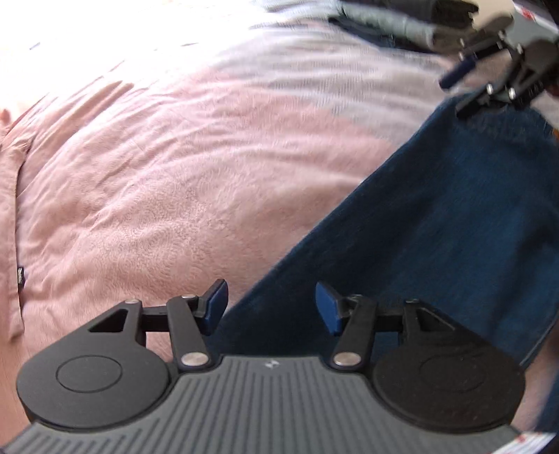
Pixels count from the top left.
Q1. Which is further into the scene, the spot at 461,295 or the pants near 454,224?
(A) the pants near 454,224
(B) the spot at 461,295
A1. A

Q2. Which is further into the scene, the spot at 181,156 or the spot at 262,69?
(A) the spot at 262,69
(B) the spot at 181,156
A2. A

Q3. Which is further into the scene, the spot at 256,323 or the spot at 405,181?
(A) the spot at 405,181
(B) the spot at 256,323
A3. A

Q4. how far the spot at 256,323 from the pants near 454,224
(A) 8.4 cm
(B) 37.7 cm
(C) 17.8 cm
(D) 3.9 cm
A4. C

